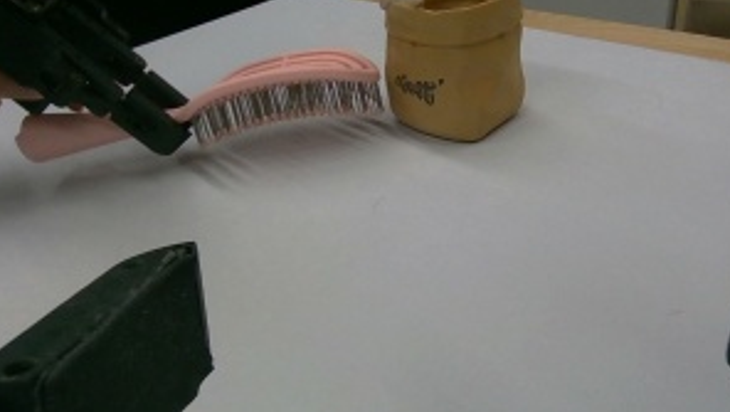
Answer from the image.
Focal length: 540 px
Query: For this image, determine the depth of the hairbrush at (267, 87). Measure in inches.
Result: Somewhere near 12.8 inches.
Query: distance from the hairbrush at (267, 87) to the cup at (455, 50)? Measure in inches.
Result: Close to 4.5 inches.
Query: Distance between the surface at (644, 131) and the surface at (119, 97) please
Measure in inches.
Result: roughly 11.6 inches
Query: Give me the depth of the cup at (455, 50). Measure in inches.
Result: Around 11.0 inches.
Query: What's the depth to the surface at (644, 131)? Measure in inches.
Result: It's roughly 11.3 inches from the lens.
